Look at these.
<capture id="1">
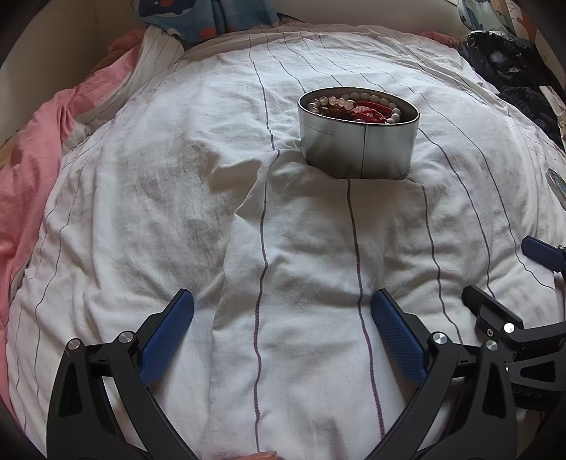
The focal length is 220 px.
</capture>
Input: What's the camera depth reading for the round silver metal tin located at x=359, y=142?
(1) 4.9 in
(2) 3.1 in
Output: (1)
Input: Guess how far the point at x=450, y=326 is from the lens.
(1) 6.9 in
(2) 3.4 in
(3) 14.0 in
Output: (2)
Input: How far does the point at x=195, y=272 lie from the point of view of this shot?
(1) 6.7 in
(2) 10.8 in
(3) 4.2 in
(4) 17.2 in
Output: (3)
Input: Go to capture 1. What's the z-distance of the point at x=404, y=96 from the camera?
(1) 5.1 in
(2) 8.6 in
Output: (2)
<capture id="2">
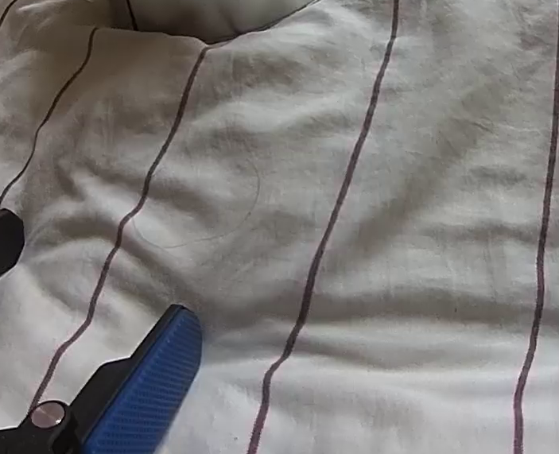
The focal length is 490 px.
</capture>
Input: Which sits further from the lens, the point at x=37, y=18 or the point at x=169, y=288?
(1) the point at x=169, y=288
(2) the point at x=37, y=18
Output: (2)
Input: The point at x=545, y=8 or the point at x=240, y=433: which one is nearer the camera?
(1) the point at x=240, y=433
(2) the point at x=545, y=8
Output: (1)
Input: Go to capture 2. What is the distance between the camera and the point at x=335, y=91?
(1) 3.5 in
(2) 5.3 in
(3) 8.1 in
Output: (2)
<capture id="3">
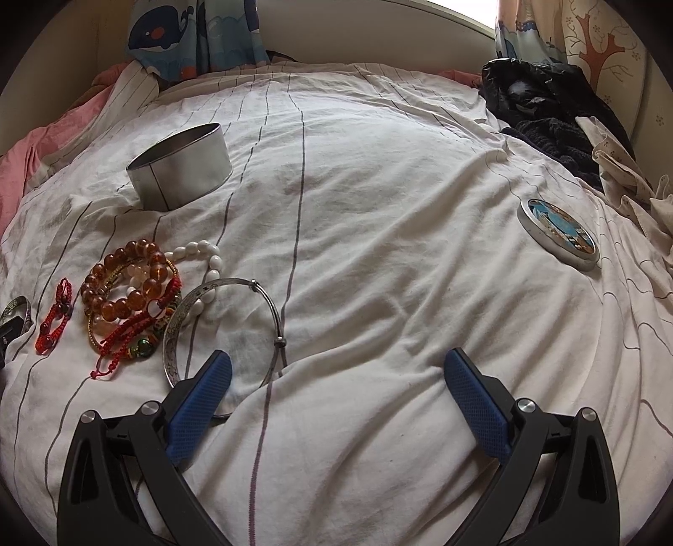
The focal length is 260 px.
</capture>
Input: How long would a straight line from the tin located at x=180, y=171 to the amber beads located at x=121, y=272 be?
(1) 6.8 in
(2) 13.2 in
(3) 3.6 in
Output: (3)
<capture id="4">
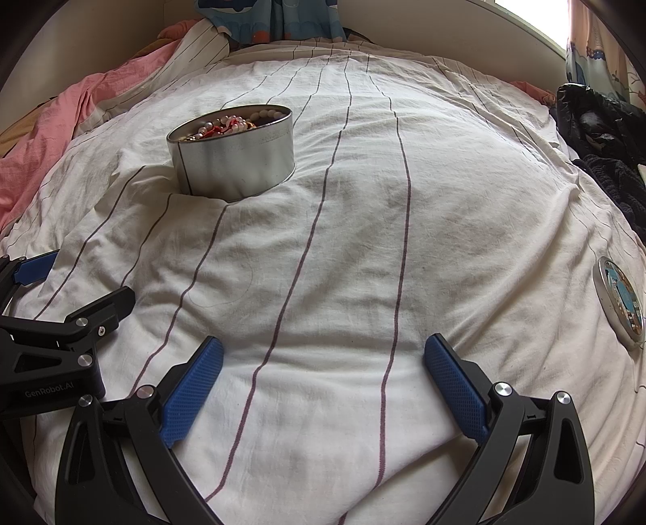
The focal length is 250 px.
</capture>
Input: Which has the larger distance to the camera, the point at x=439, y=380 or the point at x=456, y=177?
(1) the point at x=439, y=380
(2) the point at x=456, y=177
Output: (2)
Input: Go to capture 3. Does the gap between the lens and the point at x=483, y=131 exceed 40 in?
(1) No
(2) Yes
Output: (1)
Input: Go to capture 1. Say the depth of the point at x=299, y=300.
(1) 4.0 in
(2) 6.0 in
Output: (1)
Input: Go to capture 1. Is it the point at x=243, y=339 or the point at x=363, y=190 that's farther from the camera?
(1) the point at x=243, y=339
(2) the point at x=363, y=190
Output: (2)
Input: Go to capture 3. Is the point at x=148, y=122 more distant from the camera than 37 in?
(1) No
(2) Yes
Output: (1)
